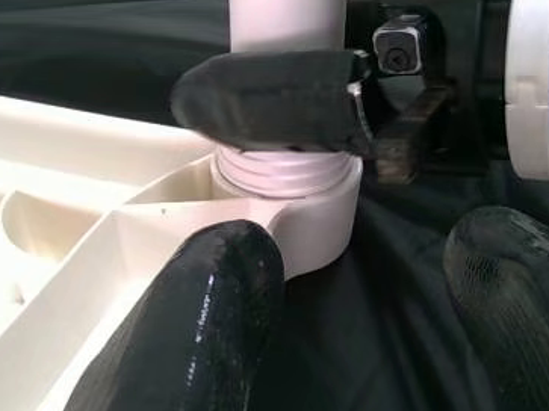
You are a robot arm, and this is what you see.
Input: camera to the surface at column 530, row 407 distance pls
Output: 7 cm
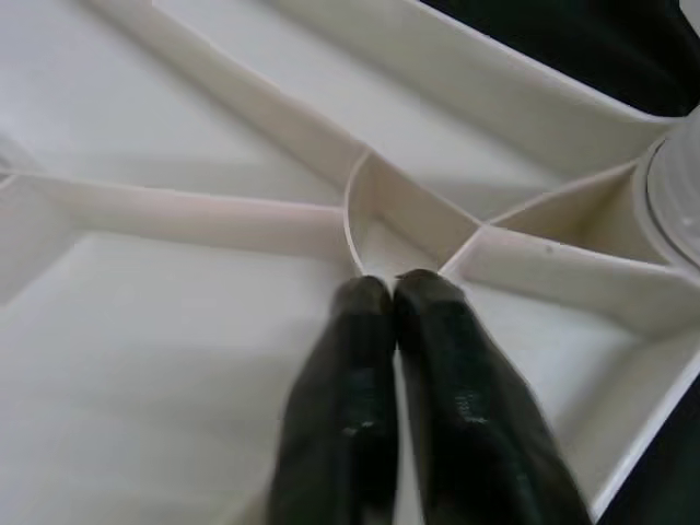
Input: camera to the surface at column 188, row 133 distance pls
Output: 16 cm
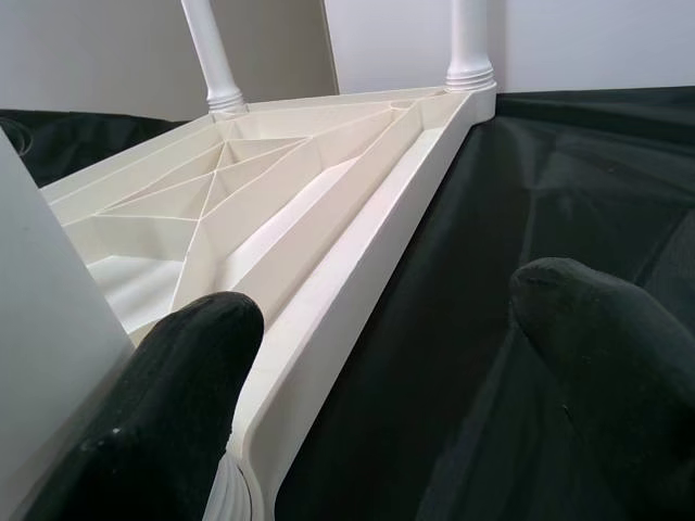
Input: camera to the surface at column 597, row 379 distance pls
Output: 7 cm
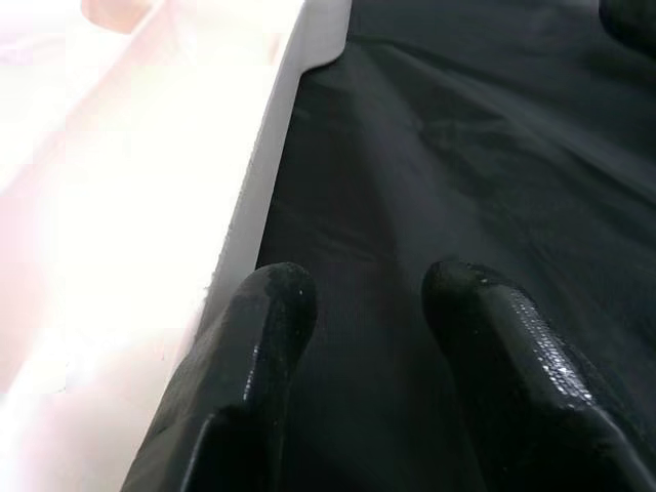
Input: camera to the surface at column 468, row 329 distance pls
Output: 8 cm
